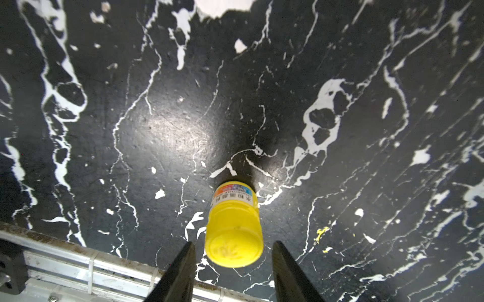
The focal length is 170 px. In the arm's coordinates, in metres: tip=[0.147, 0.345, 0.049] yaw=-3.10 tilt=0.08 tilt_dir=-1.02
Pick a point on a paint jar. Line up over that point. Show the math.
Paint jar: pixel (234, 202)
Going straight down, the gripper lands at: (236, 250)
Error right in the picture ≈ -0.001 m
Error up in the picture ≈ 0.019 m
Picture right, in the arm's axes = (cos(yaw), sin(yaw)) = (cos(-3.10), sin(-3.10)) = (-0.999, -0.042)
Picture up, in the arm's axes = (-sin(yaw), cos(yaw)) = (0.042, -0.999)
Move = error right * picture right + error up * picture up = -0.001 * (-0.999, -0.042) + 0.019 * (0.042, -0.999) = (0.002, -0.019) m
New position = tip + move = (0.147, 0.345) + (0.002, -0.019) = (0.149, 0.326) m
Length of the move = sqrt(0.002^2 + (-0.019)^2) = 0.019 m
Already lined up (within 0.02 m)? 0.019 < 0.02, so yes
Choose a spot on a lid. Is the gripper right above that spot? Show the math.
Lid: pixel (234, 248)
Going straight down, the gripper lands at: (236, 250)
Error right in the picture ≈ -0.001 m
Error up in the picture ≈ 0.004 m
Picture right, in the arm's axes = (cos(yaw), sin(yaw)) = (cos(-3.10), sin(-3.10)) = (-0.999, -0.042)
Picture up, in the arm's axes = (-sin(yaw), cos(yaw)) = (0.042, -0.999)
Move = error right * picture right + error up * picture up = -0.001 * (-0.999, -0.042) + 0.004 * (0.042, -0.999) = (0.001, -0.004) m
New position = tip + move = (0.147, 0.345) + (0.001, -0.004) = (0.148, 0.341) m
Length of the move = sqrt(0.001^2 + (-0.004)^2) = 0.004 m
Lined up (within 0.02 m)? 0.004 < 0.02, so yes
